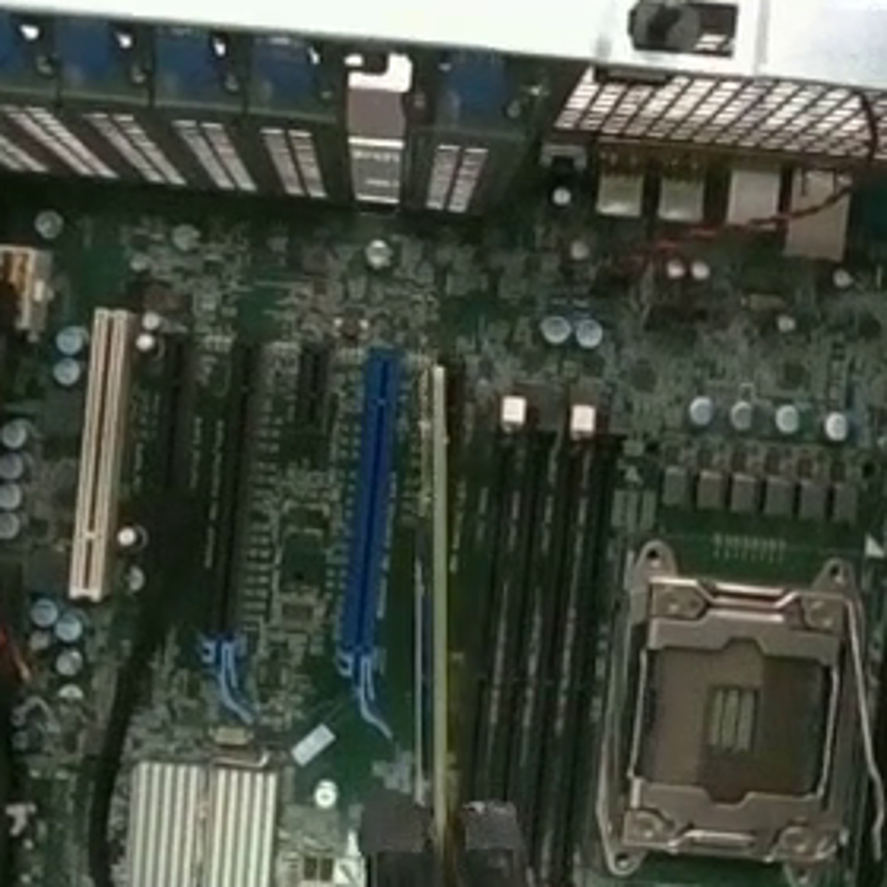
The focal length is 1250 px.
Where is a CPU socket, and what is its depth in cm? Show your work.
Location: (736, 701)
Endpoints: (720, 858), (749, 587)
Apparent size = √((749 - 720)² + (858 - 587)²) = 273 px
True size ≈ 8.3 cm
Distance from the camera = focal length · true size / apparent size = 1250 · 8.3 / 273 = 38.0 cm
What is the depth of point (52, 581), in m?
0.38
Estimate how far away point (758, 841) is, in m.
0.38
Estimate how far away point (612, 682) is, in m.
0.38
